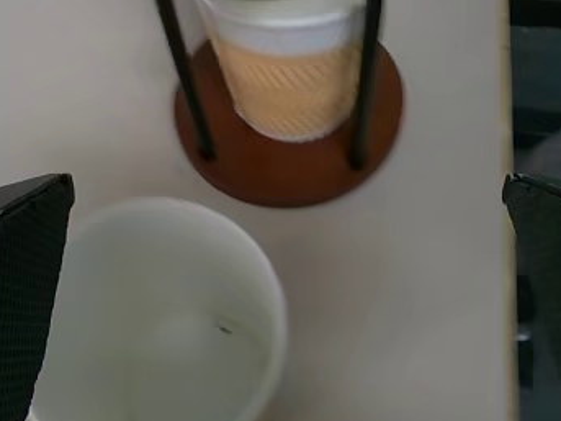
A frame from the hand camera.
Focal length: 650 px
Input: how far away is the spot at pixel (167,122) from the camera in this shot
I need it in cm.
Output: 29.9 centimeters
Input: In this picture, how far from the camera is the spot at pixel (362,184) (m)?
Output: 0.278 meters
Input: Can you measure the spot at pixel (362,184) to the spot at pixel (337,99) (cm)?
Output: 4.3 centimeters
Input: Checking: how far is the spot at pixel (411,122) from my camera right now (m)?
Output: 0.291 meters
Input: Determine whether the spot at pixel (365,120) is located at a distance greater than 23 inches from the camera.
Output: No
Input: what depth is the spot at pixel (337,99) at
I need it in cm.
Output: 25.3 centimeters
